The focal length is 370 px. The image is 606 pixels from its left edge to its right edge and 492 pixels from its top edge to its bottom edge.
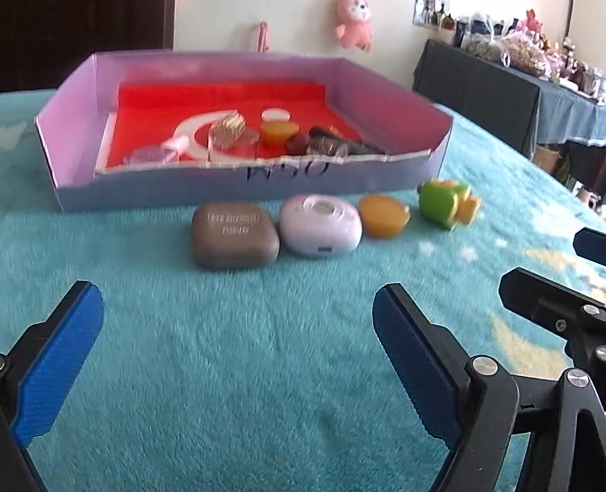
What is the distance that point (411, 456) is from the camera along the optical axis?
0.134 m

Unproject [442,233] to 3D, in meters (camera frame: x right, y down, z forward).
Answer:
(0.105, -0.006, 0.267)

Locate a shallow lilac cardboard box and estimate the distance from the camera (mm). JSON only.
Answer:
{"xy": [143, 187], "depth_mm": 212}

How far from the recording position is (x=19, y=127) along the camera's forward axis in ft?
0.977

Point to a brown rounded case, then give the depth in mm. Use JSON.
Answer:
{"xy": [234, 235], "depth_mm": 202}

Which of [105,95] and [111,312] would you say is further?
[105,95]

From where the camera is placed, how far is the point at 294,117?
40.1 centimetres

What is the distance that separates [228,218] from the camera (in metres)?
0.210

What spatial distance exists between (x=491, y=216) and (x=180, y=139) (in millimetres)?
278

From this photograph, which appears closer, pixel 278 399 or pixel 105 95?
pixel 278 399

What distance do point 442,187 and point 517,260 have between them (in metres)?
0.085

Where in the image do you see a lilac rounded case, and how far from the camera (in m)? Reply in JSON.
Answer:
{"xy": [321, 226], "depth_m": 0.215}

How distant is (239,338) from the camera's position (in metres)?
0.170

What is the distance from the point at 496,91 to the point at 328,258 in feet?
4.146

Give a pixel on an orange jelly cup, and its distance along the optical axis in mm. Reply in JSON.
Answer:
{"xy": [277, 131], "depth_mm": 331}

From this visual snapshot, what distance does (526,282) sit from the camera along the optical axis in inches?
5.24

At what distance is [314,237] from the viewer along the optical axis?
0.703 feet

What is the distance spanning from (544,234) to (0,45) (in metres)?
1.442

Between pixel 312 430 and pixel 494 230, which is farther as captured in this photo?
pixel 494 230

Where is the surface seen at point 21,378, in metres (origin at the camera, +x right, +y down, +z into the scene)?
(-0.057, 0.032, 0.059)

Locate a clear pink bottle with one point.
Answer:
(173, 148)

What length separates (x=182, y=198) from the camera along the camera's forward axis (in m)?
0.232
